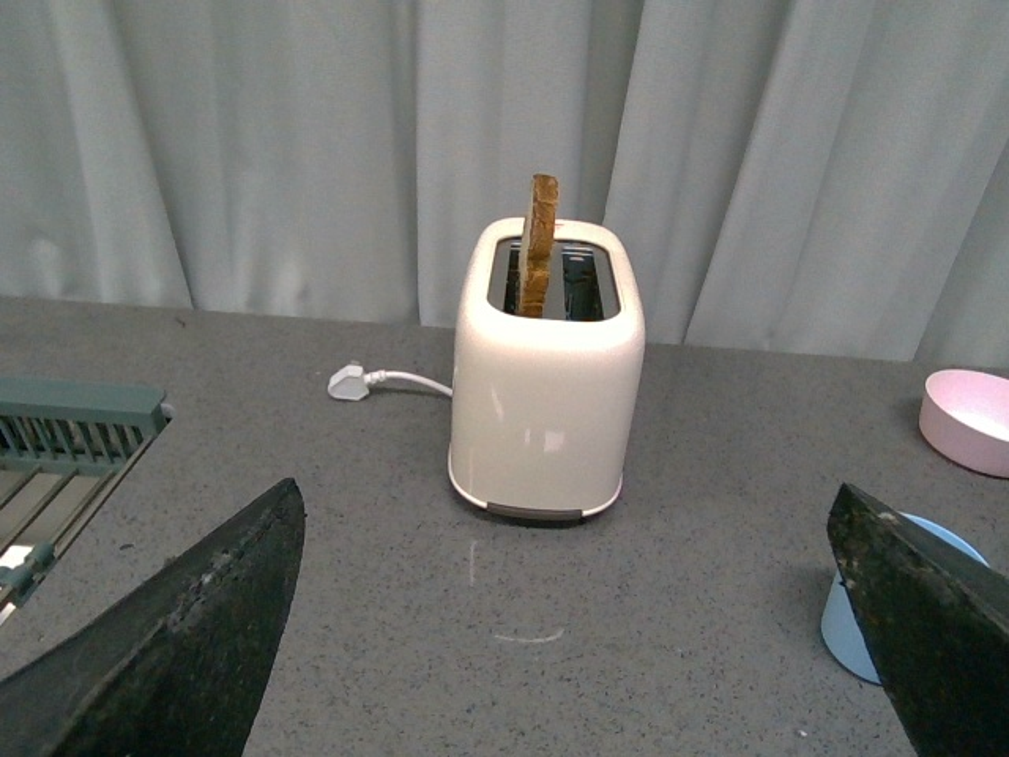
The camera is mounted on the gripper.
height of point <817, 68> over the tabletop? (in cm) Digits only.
29.6
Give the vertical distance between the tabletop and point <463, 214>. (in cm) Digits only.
13.4
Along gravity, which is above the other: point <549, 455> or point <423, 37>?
point <423, 37>
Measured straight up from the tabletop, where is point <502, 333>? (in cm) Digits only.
16.2
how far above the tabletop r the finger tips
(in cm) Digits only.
28.4
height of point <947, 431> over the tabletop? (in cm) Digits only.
2.6
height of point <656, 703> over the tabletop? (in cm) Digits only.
0.0
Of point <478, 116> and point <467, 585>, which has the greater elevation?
point <478, 116>
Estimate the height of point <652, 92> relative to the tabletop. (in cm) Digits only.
26.7
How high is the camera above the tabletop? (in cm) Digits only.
35.5
